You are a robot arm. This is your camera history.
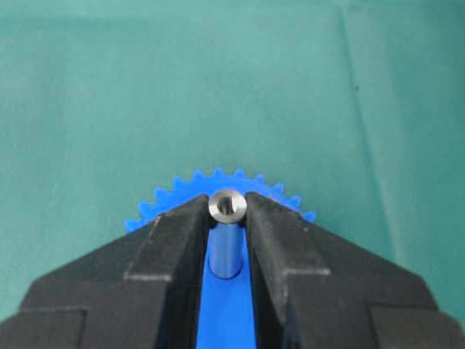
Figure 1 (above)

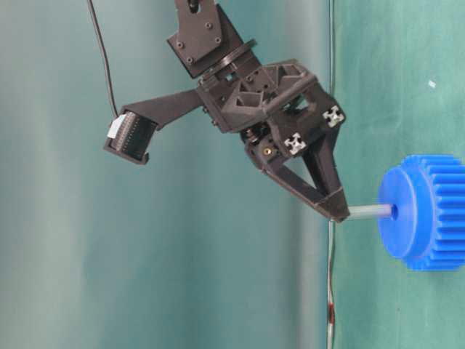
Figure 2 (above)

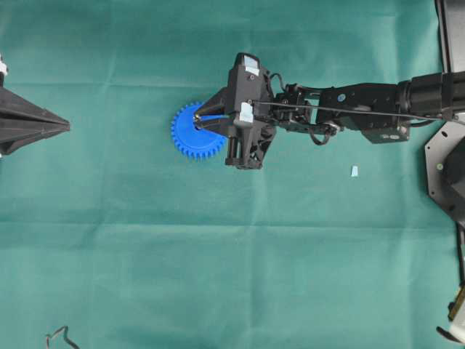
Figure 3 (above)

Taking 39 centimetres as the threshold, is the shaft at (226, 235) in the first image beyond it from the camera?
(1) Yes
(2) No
2
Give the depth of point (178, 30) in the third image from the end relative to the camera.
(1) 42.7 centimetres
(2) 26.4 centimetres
2
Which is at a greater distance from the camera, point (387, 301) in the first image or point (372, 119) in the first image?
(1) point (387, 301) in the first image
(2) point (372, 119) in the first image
2
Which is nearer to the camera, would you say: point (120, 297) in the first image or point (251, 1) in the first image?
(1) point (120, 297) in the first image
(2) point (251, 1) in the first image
1
